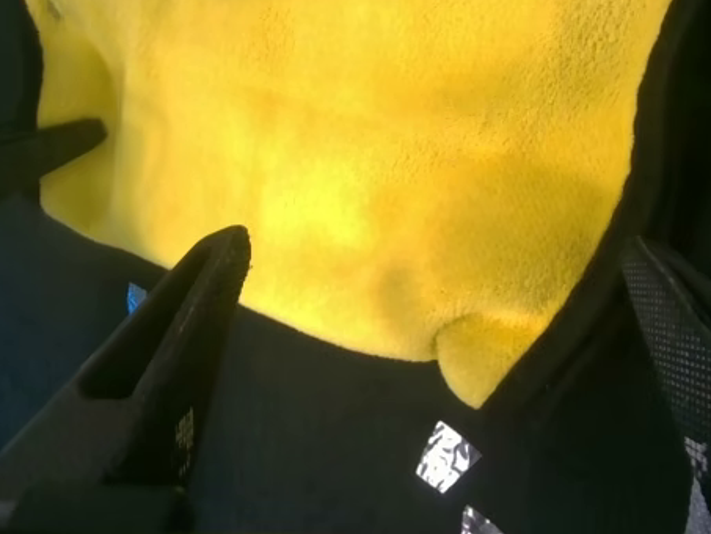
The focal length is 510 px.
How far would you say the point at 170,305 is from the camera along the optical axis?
0.315 ft

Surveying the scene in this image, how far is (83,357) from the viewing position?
1.121 feet

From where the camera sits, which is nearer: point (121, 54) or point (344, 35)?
point (344, 35)

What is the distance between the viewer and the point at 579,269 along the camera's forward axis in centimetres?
15.3

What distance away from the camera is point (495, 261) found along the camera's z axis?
0.536 feet

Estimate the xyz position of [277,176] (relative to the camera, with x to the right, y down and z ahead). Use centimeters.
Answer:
(-3.1, -3.6, 20.8)

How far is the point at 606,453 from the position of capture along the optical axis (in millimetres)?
163

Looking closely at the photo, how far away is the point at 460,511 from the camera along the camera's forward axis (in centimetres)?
19.8

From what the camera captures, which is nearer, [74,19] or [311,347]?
[311,347]

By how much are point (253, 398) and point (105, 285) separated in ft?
0.422

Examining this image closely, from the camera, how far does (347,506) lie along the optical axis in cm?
23.0

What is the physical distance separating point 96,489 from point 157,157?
211 mm

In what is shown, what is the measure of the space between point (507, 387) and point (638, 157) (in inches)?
3.40

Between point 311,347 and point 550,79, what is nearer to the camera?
point 550,79

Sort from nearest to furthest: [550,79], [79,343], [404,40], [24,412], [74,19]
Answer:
[550,79] < [404,40] < [74,19] < [79,343] < [24,412]

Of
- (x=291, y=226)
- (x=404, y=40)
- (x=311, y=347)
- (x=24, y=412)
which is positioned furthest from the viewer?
(x=24, y=412)

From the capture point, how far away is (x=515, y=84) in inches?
5.92

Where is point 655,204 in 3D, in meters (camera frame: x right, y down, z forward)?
(0.088, -0.018, 0.143)

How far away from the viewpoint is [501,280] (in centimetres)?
16.3

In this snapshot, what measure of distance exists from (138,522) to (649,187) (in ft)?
0.482

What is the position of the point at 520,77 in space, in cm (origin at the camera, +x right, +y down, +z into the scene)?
(4.9, -5.6, 14.9)

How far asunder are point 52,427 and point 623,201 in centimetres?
14.7

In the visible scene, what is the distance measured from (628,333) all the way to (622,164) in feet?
0.173
